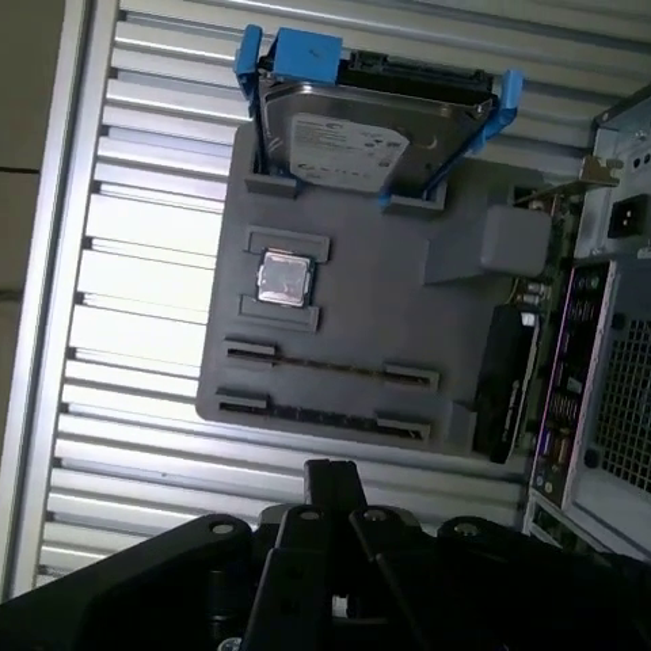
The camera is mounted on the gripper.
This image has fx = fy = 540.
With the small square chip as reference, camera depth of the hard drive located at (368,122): closer.
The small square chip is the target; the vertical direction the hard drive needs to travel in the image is down.
